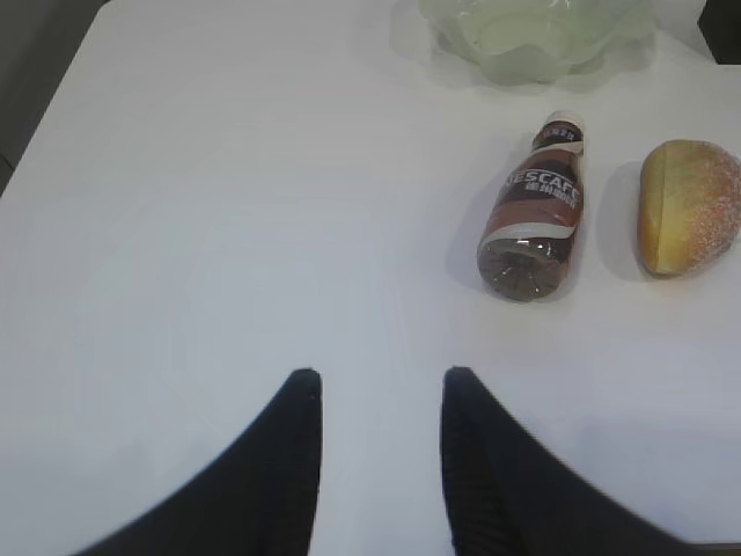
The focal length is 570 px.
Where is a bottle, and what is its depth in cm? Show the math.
Position in the image: (526, 246)
Edges: (502, 191), (579, 219)
Size in pixels = √((579 - 502)² + (219 - 191)²) = 82 px
True size ≈ 5.3 cm
Distance from the camera = focal length · true size / size in pixels = 570 · 5.3 / 82 = 36.8 cm
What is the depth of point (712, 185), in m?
0.363
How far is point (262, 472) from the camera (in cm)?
8.0
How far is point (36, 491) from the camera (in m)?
0.332
